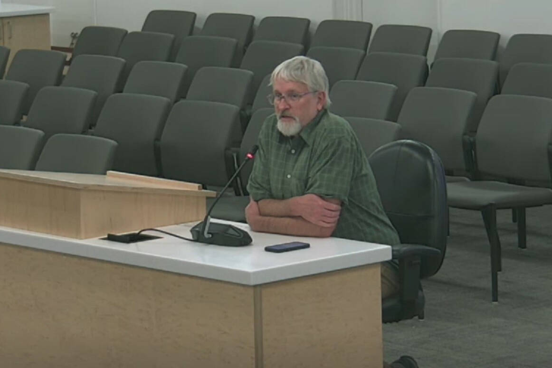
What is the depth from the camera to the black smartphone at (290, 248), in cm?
594.6
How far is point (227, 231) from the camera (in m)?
6.108
